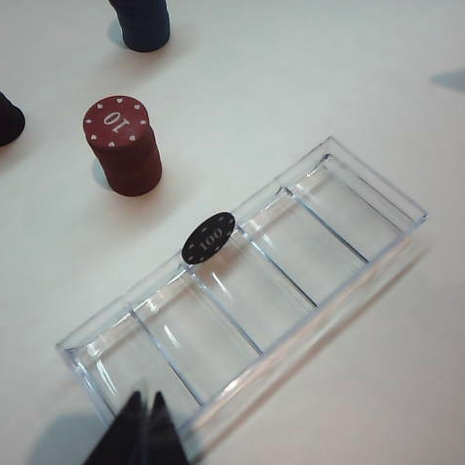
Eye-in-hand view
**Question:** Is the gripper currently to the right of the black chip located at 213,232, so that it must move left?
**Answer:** no

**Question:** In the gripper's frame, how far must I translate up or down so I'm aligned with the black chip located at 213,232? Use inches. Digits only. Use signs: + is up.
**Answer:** -1.6

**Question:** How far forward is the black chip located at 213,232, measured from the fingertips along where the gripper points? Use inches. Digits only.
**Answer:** 6.1

